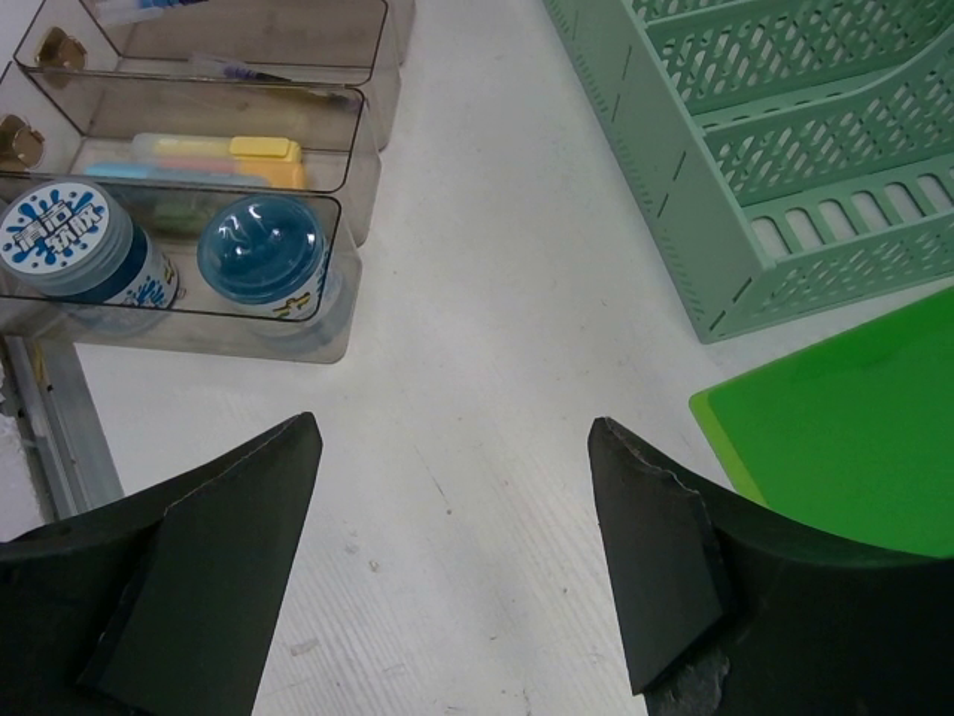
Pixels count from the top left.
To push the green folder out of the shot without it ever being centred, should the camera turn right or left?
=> left
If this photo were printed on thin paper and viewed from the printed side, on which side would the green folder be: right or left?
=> right
